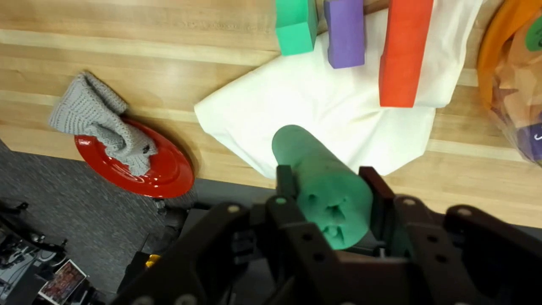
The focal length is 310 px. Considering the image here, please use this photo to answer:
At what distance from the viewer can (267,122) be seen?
0.489 metres

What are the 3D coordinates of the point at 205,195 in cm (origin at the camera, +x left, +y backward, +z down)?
(55.6, -260.6, 35.9)

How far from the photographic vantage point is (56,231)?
3.756m

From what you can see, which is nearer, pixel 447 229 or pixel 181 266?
pixel 181 266

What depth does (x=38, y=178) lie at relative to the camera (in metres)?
2.911

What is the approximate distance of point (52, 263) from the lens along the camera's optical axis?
4222 millimetres

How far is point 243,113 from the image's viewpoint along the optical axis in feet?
1.612

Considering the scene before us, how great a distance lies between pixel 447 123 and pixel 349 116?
0.155 meters

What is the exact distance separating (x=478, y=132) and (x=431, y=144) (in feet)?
0.221

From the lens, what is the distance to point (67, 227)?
3.614 m

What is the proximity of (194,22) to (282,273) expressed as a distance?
41.4cm

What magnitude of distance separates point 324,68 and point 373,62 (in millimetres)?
63

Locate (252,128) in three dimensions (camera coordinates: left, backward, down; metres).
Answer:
(0.031, -0.502, -0.040)

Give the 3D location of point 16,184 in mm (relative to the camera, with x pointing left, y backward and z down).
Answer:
(2512, -3063, 305)

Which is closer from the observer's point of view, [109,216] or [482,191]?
[482,191]

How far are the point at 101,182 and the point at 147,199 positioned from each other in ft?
1.381

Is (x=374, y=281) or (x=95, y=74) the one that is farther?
(x=95, y=74)

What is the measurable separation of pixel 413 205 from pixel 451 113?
16.04 inches

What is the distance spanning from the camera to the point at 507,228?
0.109 m

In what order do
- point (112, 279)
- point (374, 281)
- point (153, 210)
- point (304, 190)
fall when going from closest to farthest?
point (374, 281), point (304, 190), point (153, 210), point (112, 279)

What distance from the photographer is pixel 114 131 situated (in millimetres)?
570

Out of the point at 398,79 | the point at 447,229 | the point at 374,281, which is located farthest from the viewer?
the point at 398,79

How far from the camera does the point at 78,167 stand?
265.0 cm
